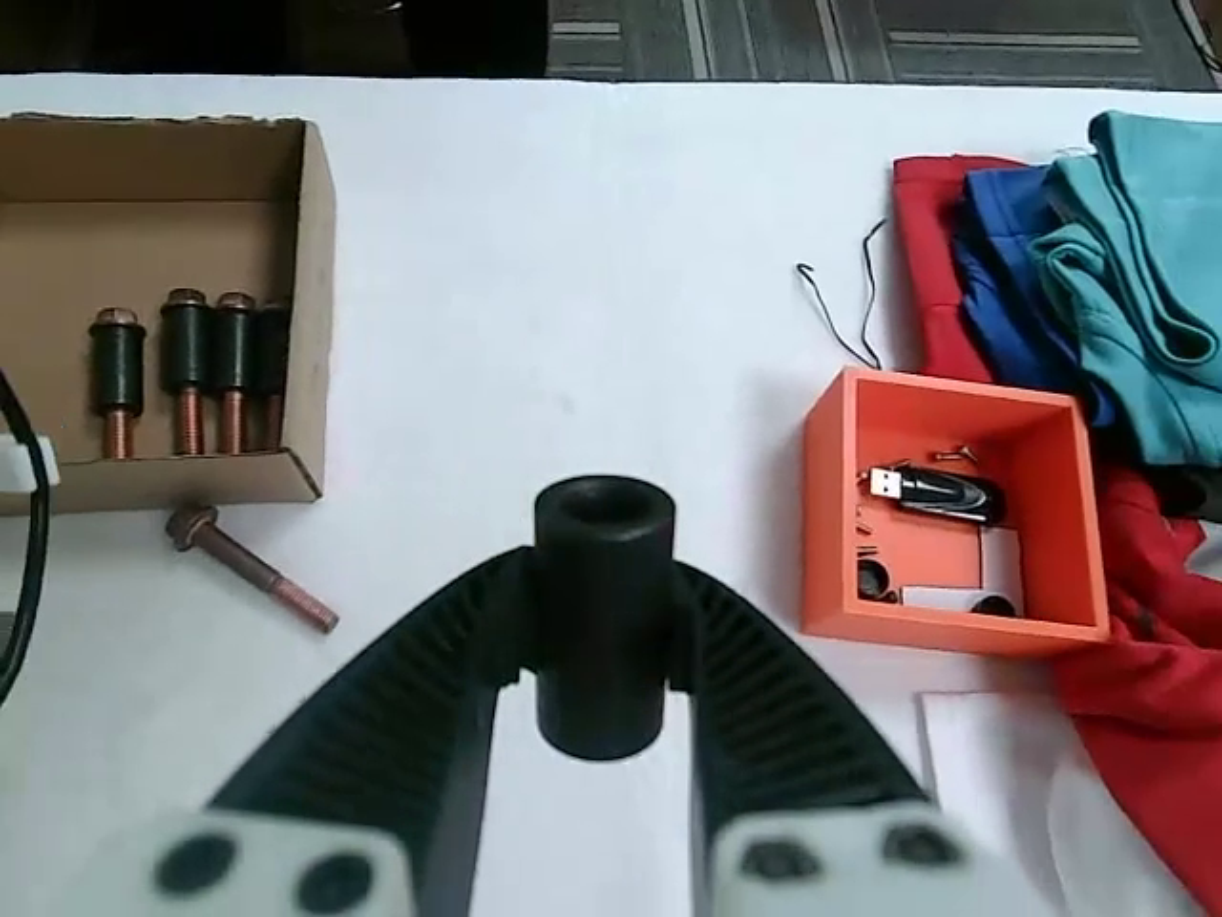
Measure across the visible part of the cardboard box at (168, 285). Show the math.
True span ≈ 16.2 cm
Opposite edges: (168, 119), (168, 503)
Span in the image = 503 − 119 = 384 px
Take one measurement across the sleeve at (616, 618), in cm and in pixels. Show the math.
True span ≈ 2.5 cm
Opposite edges: (527, 618), (690, 618)
Span in the image = 690 − 527 = 163 px
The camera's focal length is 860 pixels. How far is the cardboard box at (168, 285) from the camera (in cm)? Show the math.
Depth = focal length × true span ÷ span in the image = 860 × 16.2 ÷ 384 = 36.3 cm
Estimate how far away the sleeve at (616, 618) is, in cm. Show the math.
Depth = focal length × true span ÷ span in the image = 860 × 2.5 ÷ 163 = 13.2 cm
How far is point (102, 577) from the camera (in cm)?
34.0
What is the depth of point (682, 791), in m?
0.332
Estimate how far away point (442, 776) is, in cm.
8.8
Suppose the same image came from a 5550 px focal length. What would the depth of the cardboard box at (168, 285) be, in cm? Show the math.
Depth = focal length × true span ÷ span in the image = 5550 × 16.2 ÷ 384 = 234.1 cm
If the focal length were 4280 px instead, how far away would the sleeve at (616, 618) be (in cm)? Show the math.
Depth = focal length × true span ÷ span in the image = 4280 × 2.5 ÷ 163 = 65.6 cm
